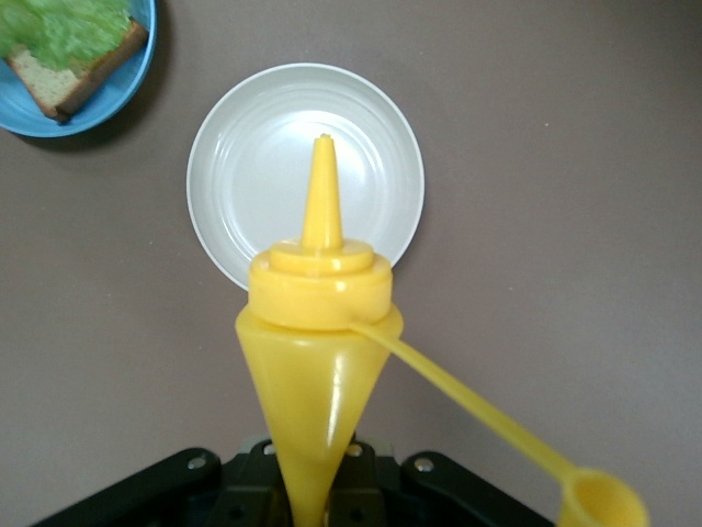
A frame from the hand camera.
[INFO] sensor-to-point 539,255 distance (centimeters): 36.3
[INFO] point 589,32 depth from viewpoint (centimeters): 34.8
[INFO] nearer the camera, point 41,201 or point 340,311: point 340,311
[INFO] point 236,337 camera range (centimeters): 39.2
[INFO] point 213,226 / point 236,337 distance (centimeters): 10.4
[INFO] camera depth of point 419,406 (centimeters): 38.1
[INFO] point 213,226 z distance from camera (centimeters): 37.0
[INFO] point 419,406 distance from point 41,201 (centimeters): 40.4
